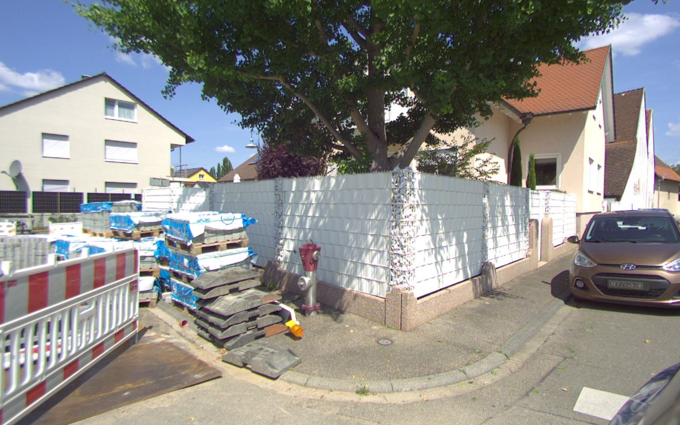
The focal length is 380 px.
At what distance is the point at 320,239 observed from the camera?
6005 millimetres

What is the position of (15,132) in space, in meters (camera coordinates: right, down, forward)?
(-19.19, -4.53, 22.20)

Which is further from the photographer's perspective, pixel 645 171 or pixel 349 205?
pixel 645 171

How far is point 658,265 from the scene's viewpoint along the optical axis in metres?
5.55

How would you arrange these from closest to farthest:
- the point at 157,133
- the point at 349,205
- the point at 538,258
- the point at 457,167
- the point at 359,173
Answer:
1. the point at 349,205
2. the point at 359,173
3. the point at 538,258
4. the point at 457,167
5. the point at 157,133

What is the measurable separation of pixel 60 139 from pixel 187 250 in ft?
81.9

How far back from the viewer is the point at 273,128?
792 cm

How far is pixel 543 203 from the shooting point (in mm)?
10467

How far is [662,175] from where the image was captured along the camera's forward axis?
42134mm

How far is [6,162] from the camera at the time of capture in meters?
22.0

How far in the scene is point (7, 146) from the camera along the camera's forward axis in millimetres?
21961

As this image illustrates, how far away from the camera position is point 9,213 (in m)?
19.3

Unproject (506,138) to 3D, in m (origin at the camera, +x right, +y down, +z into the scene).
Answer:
(7.00, -3.00, 15.87)

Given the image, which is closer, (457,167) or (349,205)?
(349,205)

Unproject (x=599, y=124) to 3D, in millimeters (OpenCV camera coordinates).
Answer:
(11897, -3888, 17319)

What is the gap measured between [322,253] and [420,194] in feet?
6.14

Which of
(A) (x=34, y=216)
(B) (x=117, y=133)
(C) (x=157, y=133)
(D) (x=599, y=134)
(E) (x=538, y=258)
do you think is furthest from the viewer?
(C) (x=157, y=133)

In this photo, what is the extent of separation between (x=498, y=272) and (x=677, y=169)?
187 ft

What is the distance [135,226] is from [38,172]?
2178cm

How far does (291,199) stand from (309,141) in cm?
234

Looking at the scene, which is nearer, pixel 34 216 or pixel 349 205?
pixel 349 205

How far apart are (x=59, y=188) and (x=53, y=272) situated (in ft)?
86.6

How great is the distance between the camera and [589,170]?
15.1 meters
